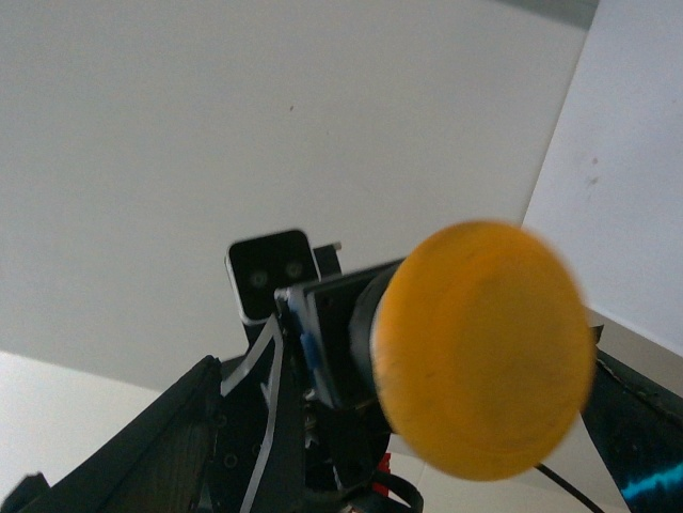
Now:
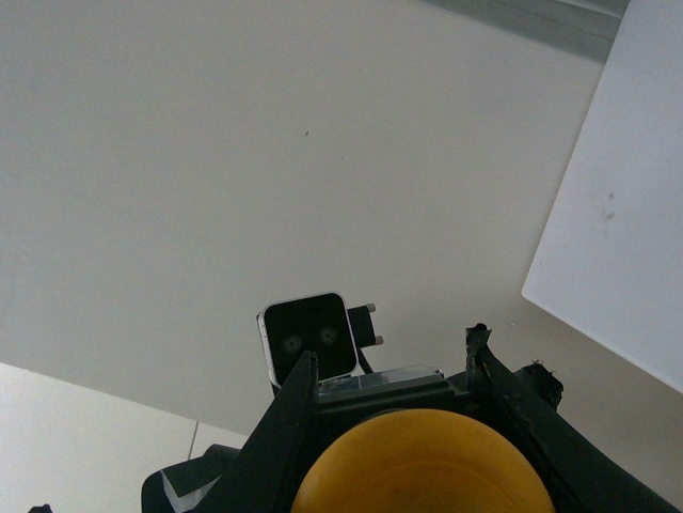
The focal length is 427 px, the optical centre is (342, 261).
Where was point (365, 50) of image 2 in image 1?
[348, 22]
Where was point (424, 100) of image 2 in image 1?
[408, 72]
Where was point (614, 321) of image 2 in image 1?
[598, 282]
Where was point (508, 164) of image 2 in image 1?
[494, 134]
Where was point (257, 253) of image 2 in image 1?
[246, 231]
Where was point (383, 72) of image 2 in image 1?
[367, 44]
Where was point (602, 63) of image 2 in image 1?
[585, 30]
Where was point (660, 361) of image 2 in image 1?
[641, 317]
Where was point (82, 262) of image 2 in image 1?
[70, 245]
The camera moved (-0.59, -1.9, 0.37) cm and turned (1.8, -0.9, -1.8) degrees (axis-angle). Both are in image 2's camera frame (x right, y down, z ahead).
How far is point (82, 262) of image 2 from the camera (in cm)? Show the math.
Match in image 1: (70, 245)
Lens distortion: small
Corrected for the turn = (70, 245) rotated by (-1.8, 0.9, 1.8) degrees = (80, 250)
Parallax in y = 250 − 262 = -12 px
Pixels from centre = 250 − 261 = -11 px
Depth = (focal length × move down − pixels from centre × move ahead) ÷ parallax = (427 × (-1.9) − (-11) × 0.37) ÷ (-12) = (-811.3 − (-4.07)) ÷ (-12) = -807.23 ÷ (-12) = 67.3 cm
